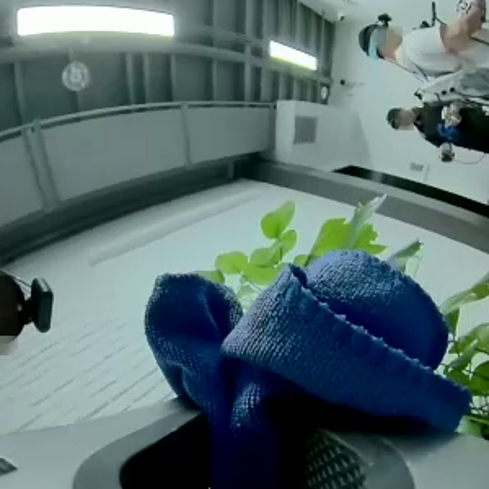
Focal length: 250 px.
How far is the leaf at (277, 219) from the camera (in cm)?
75.6
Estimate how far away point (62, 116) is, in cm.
138.3
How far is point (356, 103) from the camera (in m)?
3.911
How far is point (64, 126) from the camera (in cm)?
142.3
